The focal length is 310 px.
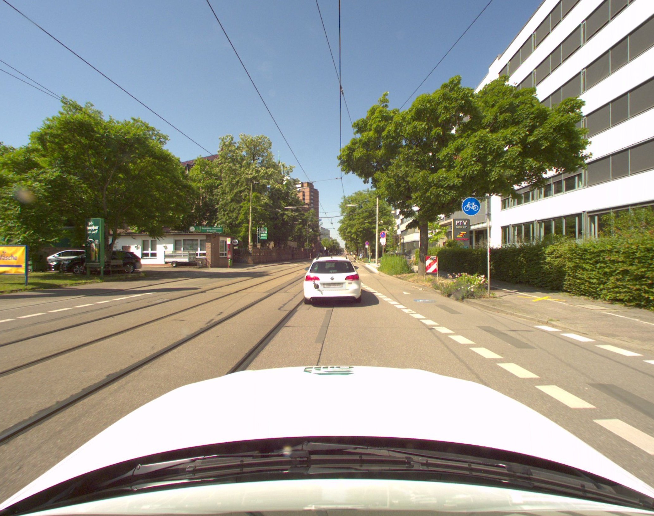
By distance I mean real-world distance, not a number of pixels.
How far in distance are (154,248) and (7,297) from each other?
21475 millimetres

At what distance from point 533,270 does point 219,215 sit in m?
57.6

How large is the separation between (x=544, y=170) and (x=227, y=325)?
12.1m

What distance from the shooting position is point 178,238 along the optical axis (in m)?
30.8

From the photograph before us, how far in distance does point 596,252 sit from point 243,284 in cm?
1389

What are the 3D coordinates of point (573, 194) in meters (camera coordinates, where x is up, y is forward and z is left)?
(4.33, 20.90, -16.80)

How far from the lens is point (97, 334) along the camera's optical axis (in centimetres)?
597

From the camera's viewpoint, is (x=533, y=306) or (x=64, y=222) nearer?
(x=533, y=306)

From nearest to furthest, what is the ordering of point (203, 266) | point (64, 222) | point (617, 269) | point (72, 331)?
point (72, 331)
point (617, 269)
point (64, 222)
point (203, 266)

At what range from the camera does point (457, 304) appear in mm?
9311

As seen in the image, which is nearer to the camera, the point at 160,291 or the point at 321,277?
the point at 321,277

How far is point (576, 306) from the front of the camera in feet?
26.7

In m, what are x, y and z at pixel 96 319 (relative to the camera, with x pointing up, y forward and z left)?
(-1.42, 7.23, 5.45)

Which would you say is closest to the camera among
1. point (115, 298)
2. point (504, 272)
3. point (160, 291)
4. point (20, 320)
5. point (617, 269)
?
point (20, 320)

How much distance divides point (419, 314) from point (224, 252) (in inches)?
1191

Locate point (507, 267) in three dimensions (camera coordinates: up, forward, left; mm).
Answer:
(-417, 14313, -8372)

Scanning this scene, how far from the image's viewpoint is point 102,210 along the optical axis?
61.4ft

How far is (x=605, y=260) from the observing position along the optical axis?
8545 mm

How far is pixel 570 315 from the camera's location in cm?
722

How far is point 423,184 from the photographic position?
1123 cm

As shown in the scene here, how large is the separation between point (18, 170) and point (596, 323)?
2552cm

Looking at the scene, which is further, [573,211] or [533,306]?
[573,211]

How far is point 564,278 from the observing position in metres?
10.3
